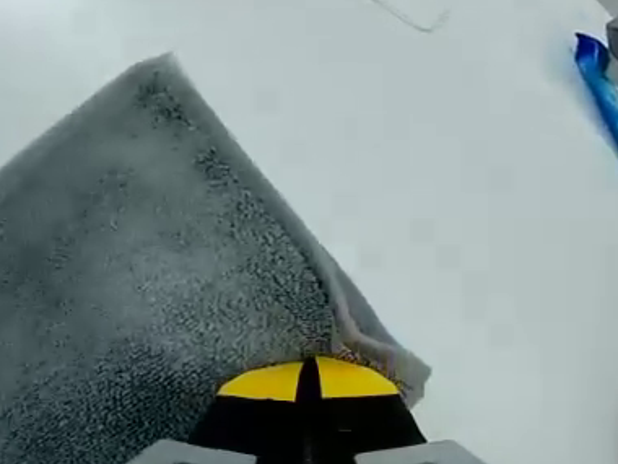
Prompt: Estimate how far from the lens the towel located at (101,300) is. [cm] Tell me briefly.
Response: I'd estimate 11.0 cm.

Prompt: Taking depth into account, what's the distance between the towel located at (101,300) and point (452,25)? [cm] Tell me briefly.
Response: About 28.1 cm, straight-line.

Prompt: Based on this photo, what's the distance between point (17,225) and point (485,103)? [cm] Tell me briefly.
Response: About 26.9 cm, straight-line.

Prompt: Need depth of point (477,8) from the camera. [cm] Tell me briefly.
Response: About 23.1 cm.

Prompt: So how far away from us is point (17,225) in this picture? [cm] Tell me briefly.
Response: 11.2 cm.

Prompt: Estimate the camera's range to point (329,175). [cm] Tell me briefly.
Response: 15.3 cm from the camera.

